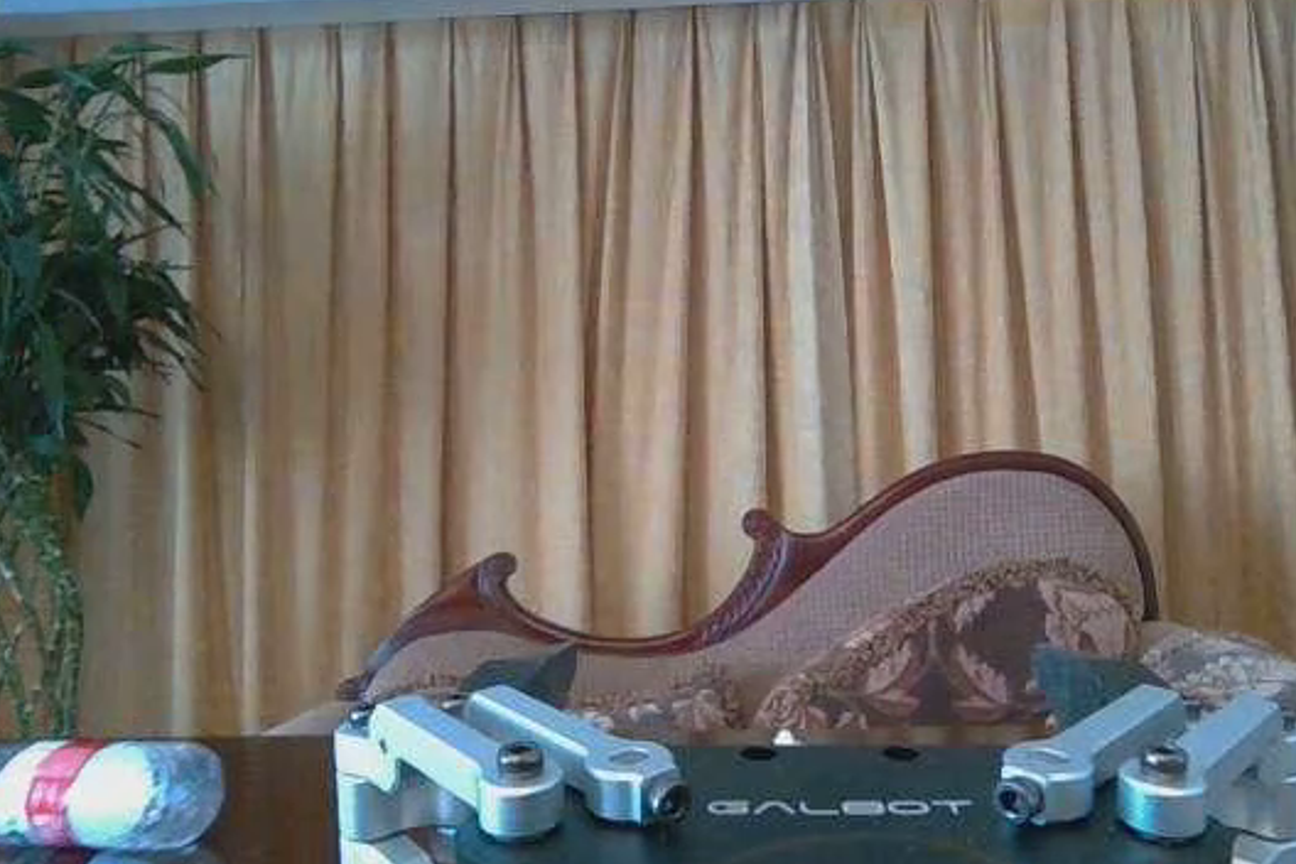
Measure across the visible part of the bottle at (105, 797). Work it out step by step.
Real size: about 6.7 cm
Edge pixels: (105, 742), (105, 850)
Size in the image = 850 - 742 = 108 px
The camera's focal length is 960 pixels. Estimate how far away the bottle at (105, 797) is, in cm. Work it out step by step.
Depth = focal length * real size / size in the image = 960 * 6.7 / 108 = 59.6 cm
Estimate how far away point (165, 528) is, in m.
2.612
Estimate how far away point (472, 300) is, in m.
2.663
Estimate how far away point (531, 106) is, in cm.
267.0
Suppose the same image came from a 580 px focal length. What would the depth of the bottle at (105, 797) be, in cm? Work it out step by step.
Depth = focal length * real size / size in the image = 580 * 6.7 / 108 = 36.0 cm
